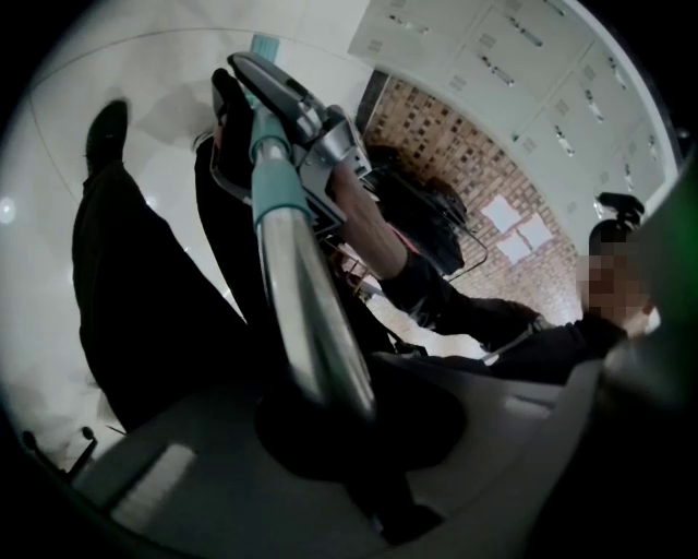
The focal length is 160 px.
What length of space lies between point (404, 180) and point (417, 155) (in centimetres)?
29.6

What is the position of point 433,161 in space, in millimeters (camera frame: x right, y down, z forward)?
(561, -793, 902)

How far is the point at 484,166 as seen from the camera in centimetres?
76.5

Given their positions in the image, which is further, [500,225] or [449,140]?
[500,225]

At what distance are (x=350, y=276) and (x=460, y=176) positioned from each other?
4.030 feet

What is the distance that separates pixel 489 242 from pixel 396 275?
1.42 metres

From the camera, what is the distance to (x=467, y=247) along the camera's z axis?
1.23 metres

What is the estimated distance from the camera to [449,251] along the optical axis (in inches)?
43.44

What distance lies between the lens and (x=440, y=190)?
80.8 centimetres

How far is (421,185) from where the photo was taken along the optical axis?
1.06 meters

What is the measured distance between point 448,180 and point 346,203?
1.19 meters

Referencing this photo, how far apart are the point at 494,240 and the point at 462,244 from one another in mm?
266

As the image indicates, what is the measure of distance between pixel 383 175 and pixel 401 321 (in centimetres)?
228.5

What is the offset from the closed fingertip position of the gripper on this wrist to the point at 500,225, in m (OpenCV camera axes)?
(1.132, -0.459, 0.856)

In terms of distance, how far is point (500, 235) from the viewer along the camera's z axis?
39.84 inches

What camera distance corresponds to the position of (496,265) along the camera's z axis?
1.19 meters

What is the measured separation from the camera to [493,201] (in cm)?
88.4

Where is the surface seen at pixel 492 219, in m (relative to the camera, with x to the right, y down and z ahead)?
(1.069, -0.441, 0.973)

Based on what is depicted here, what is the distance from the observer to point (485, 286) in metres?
1.40

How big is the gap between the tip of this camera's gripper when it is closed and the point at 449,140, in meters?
1.29

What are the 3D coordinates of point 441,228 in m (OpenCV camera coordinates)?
(0.666, -0.366, 1.091)
